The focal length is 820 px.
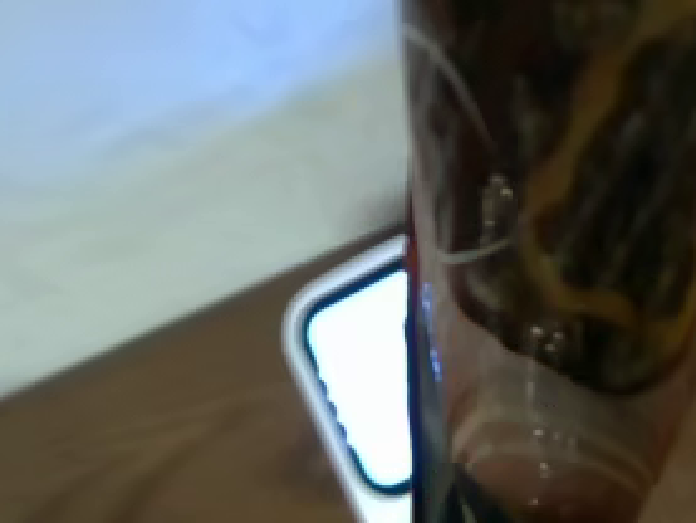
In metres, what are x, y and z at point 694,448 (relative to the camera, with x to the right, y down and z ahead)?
(0.147, 0.080, 0.329)

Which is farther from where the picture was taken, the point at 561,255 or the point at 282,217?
the point at 282,217

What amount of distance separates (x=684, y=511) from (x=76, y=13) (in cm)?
29.4

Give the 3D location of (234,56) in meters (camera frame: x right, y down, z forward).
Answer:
(-0.039, -0.075, 0.306)

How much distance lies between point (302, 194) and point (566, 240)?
0.332 meters

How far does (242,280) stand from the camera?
468 mm

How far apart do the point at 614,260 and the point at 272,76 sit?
266mm

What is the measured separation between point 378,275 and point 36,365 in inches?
10.87

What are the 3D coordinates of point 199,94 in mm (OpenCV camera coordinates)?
(-54, -64, 322)

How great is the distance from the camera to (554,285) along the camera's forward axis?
6.9 cm

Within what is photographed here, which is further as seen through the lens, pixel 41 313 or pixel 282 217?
pixel 41 313

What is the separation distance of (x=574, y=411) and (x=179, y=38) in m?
0.255

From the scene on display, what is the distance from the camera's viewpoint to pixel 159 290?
1.521ft

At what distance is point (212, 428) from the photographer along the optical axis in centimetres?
46.7

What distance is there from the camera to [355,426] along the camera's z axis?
0.334m

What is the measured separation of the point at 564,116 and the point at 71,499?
491 mm

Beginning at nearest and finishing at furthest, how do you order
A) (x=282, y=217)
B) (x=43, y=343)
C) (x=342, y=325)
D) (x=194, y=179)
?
(x=342, y=325), (x=194, y=179), (x=282, y=217), (x=43, y=343)

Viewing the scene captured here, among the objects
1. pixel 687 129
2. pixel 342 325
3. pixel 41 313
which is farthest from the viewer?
pixel 41 313

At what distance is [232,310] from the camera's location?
1.584 feet

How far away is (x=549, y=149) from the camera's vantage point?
0.226 ft

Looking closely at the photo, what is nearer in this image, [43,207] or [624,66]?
[624,66]

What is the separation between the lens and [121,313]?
48.1 cm

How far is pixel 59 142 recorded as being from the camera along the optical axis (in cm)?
33.6
